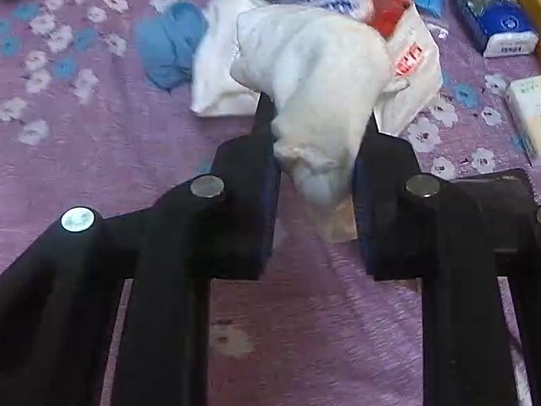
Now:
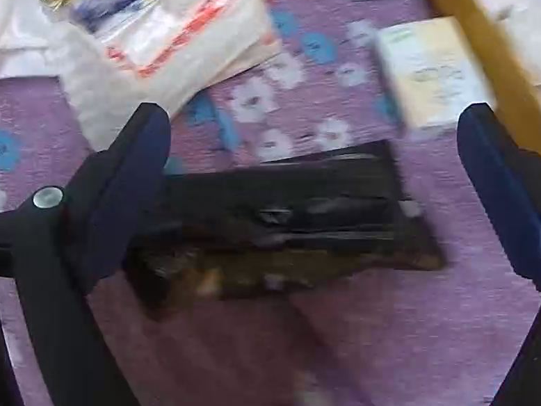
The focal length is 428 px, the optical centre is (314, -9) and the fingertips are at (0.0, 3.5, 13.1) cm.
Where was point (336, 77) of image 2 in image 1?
[480, 118]
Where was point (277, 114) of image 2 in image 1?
[443, 145]
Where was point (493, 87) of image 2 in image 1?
out of view
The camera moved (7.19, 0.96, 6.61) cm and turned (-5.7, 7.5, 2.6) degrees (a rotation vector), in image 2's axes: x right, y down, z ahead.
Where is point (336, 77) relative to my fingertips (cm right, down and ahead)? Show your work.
In image 1: (480, 118)
Lens distortion: too large to triangulate
Depth by eye ≈ 23.1 cm
Right of the camera = (x - centre x) × depth / focal length = (336 - 314) × 23.1 / 428 = 1.2 cm
Down from the camera = (y - centre y) × depth / focal length = (77 - (-9)) × 23.1 / 428 = 4.6 cm
Offset = (right, down, depth) - fingertips = (1.2, 4.6, 23.1) - (0.0, 3.5, 13.1) = (1.2, 1.1, 10.0) cm
Would the fingertips close on that exact spot? no
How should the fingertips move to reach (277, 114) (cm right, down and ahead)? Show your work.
In image 1: (443, 145)
Lens distortion: too large to triangulate
Depth by eye ≈ 20.8 cm
Right of the camera = (x - centre x) × depth / focal length = (277 - 314) × 20.8 / 428 = -1.8 cm
Down from the camera = (y - centre y) × depth / focal length = (114 - (-9)) × 20.8 / 428 = 6.0 cm
Offset = (right, down, depth) - fingertips = (-1.8, 6.0, 20.8) - (0.0, 3.5, 13.1) = (-1.8, 2.5, 7.7) cm
Would the fingertips close on that exact spot? no
